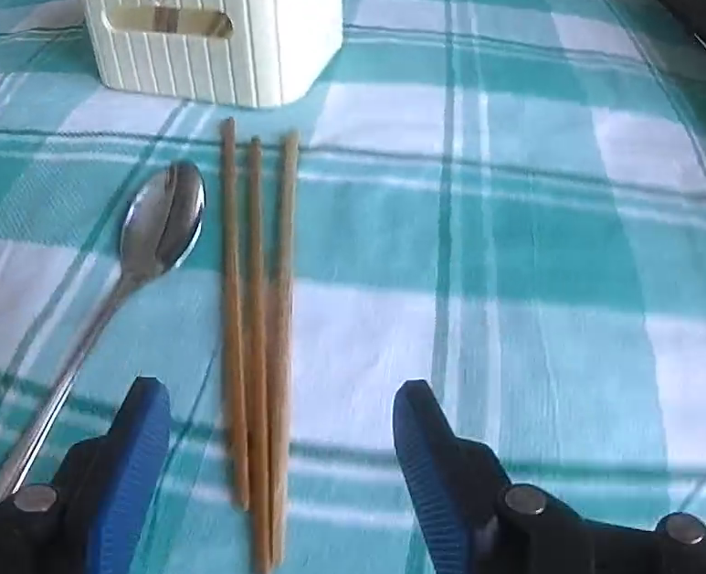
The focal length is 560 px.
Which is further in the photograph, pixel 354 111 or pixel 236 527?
pixel 354 111

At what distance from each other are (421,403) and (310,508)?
9.5 cm

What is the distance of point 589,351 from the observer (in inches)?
8.91

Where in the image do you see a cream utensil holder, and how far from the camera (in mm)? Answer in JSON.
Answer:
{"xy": [216, 11], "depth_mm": 291}

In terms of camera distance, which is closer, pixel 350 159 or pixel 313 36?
pixel 350 159

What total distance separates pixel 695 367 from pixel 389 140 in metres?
0.208

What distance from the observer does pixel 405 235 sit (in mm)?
269

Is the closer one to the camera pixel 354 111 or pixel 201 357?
pixel 201 357

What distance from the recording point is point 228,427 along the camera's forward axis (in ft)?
0.661

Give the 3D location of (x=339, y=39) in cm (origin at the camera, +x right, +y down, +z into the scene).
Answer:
(-0.7, -18.2, 38.7)

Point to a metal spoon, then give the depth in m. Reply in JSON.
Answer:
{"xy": [163, 216], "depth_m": 0.247}

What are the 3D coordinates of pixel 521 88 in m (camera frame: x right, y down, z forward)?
(0.121, -0.135, 0.364)

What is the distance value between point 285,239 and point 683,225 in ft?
0.730

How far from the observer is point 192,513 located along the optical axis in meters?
0.178

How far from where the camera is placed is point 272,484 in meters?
0.184

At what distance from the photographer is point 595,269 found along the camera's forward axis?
256 mm

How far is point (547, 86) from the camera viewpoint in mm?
367

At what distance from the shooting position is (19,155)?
0.307 m

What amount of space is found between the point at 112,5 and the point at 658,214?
35.6cm
